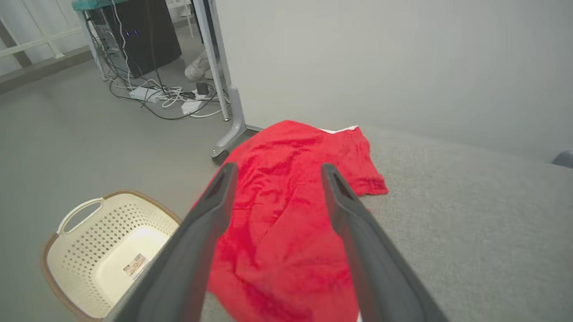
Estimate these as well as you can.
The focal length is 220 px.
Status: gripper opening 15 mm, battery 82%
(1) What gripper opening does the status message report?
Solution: The reported gripper opening is 15 mm.
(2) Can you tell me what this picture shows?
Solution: A red garment is spread on a grey surface between two dark gripper fingers, with a cream basket to the left and tangled cables in the background.
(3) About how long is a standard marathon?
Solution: About 42.2 kilometres
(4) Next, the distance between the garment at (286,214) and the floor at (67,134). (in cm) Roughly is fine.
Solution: Looks like 157 cm.
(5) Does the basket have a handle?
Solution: Yes, it has a handle.
